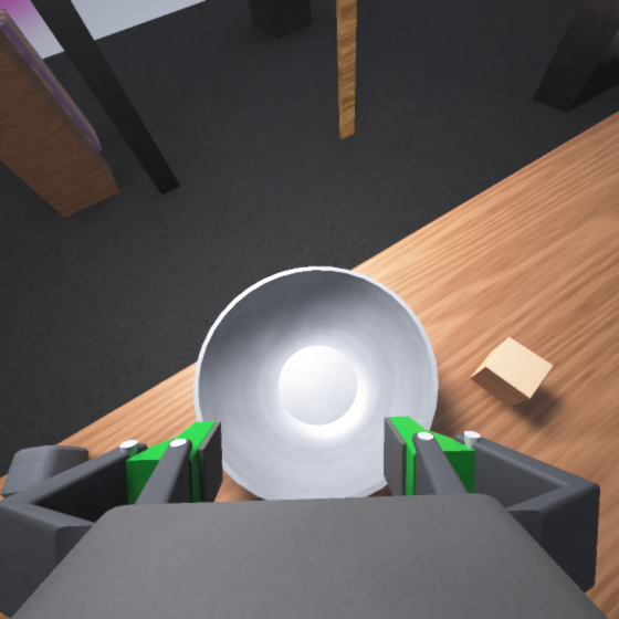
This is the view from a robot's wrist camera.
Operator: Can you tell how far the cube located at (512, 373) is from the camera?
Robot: 186 millimetres
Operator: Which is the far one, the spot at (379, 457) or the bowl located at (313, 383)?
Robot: the bowl located at (313, 383)
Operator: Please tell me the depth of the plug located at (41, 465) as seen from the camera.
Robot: 186 millimetres
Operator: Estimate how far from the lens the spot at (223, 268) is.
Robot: 1221 millimetres
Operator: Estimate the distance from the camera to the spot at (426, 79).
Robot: 1775 millimetres
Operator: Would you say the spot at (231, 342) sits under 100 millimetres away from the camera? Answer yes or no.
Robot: no
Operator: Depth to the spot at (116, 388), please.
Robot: 1008 millimetres
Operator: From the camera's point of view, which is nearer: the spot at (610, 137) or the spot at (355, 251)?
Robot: the spot at (610, 137)
